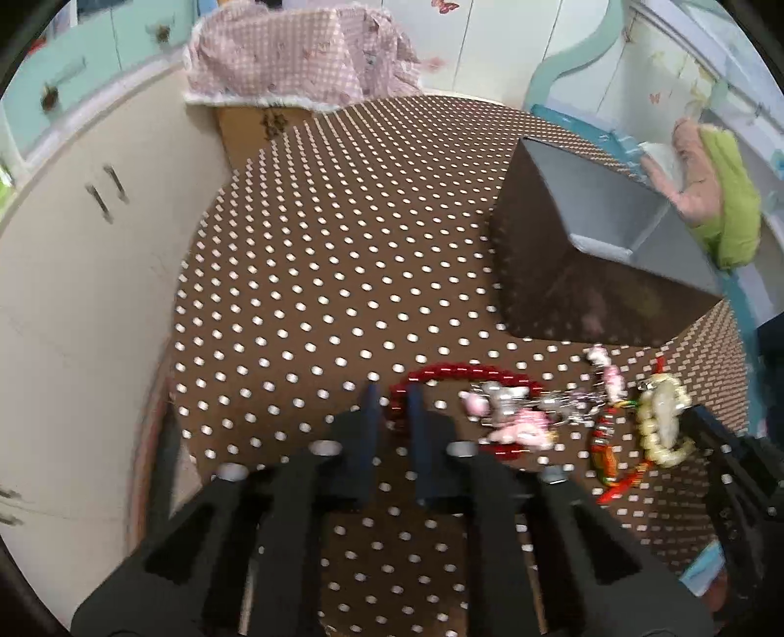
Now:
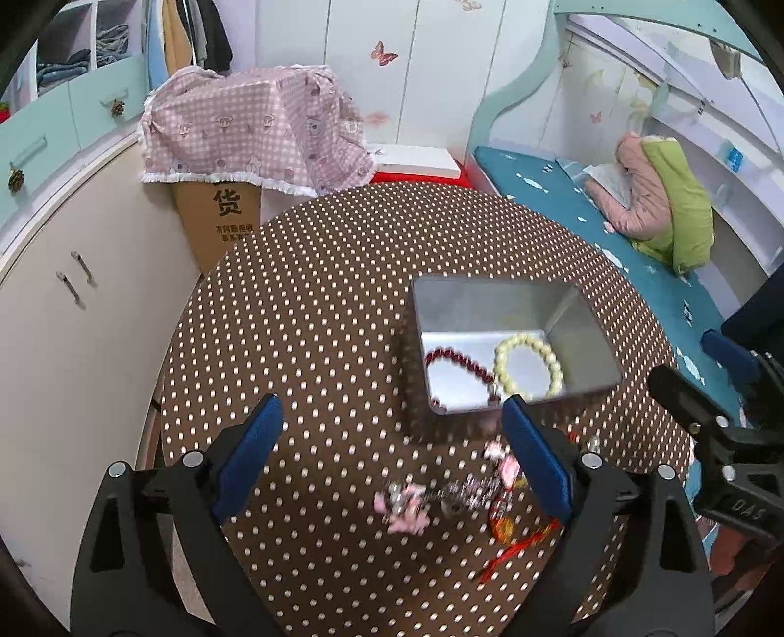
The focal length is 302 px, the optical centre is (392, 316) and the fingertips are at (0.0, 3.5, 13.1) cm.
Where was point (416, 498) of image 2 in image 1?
[518, 400]
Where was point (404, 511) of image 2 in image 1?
[514, 413]
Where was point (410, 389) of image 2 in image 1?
[505, 270]
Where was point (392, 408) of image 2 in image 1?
[483, 287]
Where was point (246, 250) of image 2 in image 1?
[298, 138]
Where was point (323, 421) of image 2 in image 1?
[397, 291]
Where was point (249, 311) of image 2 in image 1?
[297, 191]
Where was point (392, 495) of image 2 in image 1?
[492, 392]
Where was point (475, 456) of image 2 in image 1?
[576, 360]
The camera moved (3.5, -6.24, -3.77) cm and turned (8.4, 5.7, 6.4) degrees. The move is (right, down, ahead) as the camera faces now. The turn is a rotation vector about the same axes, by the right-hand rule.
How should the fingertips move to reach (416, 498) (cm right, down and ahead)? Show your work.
In image 1: (518, 400)
Lens distortion: too large to triangulate
Depth by eye ≈ 16.4 cm
Right of the camera ≈ 1.5 cm
Down from the camera ≈ 11.4 cm
Offset = (right, down, depth) − fingertips = (1.5, 11.4, 16.4) − (0.0, 3.5, 13.1) = (1.5, 7.9, 3.3) cm
Between the fingers? no
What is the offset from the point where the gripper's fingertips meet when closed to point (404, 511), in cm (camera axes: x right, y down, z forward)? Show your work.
In image 1: (514, 413)
Lens distortion: too large to triangulate
Depth by eye ≈ 15.7 cm
Right of the camera ≈ 0.7 cm
Down from the camera ≈ 11.9 cm
Offset = (right, down, depth) − fingertips = (0.7, 11.9, 15.7) − (0.0, 3.5, 13.1) = (0.7, 8.4, 2.6) cm
Between the fingers? no
